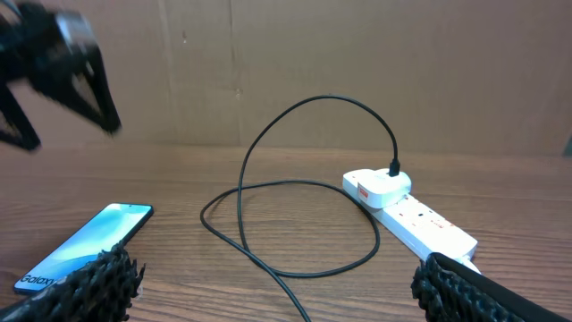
- depth difference (the surface at (323, 73) farther than the white plug at (385, 186)): 18.7 cm
- Euclidean distance the socket at (420, 223) to the surface at (532, 212): 19.6 cm
- lens-to-socket at (420, 223) distance: 35.4 cm
